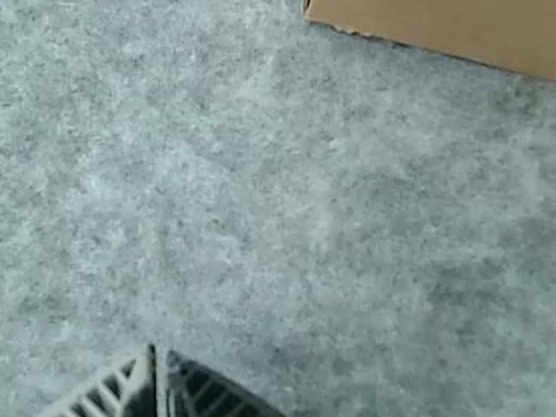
the spot at x=70, y=341 distance from lens	0.159 m
measured depth of the spot at x=82, y=79	0.195 m
farther item, the spot at x=555, y=108 vs the spot at x=247, y=346	the spot at x=555, y=108
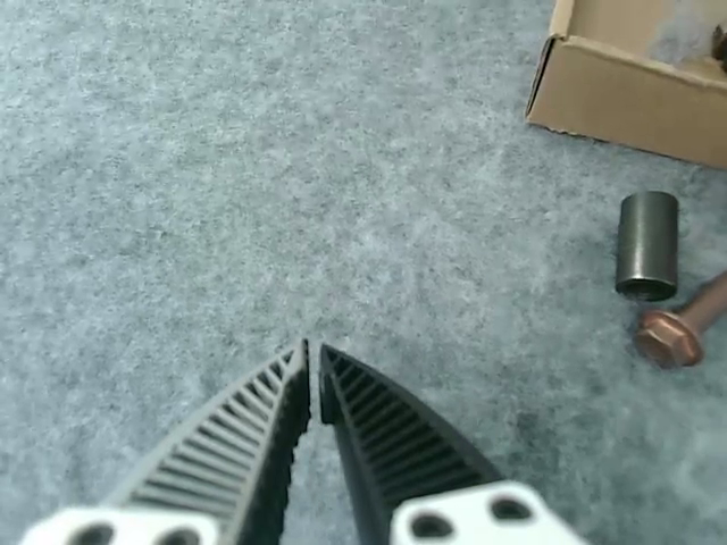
the spot at x=607, y=384 distance from lens	0.166 m
measured depth of the spot at x=91, y=249	0.204 m
farther item, the spot at x=55, y=141 vs the spot at x=88, y=392	the spot at x=55, y=141
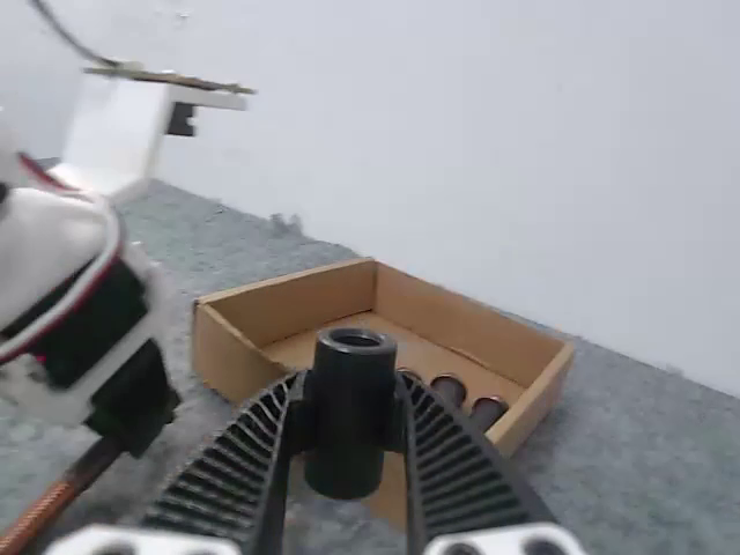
the spot at x=200, y=525 distance from lens	0.075 m
measured depth of the spot at x=660, y=206	0.364 m
farther item, the spot at x=715, y=98 vs the spot at x=438, y=510	the spot at x=715, y=98
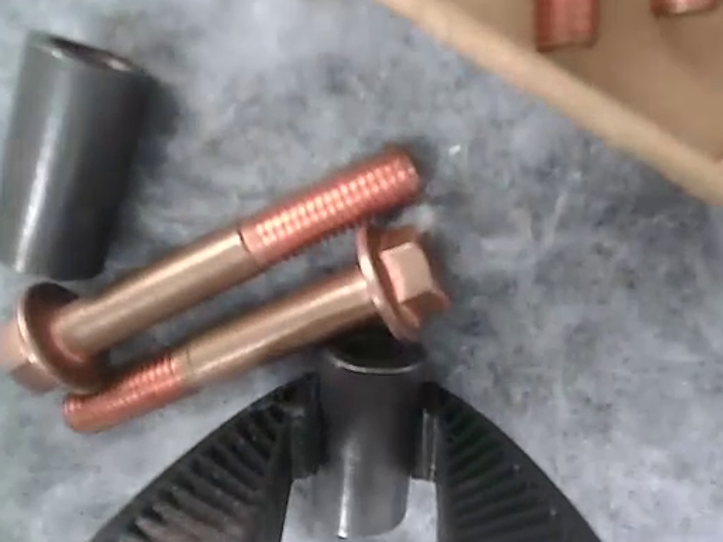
the spot at x=348, y=80 distance from lens	0.105 m
measured depth of the spot at x=609, y=514	0.124 m
farther item, the spot at x=377, y=186 vs the spot at x=691, y=537	the spot at x=691, y=537
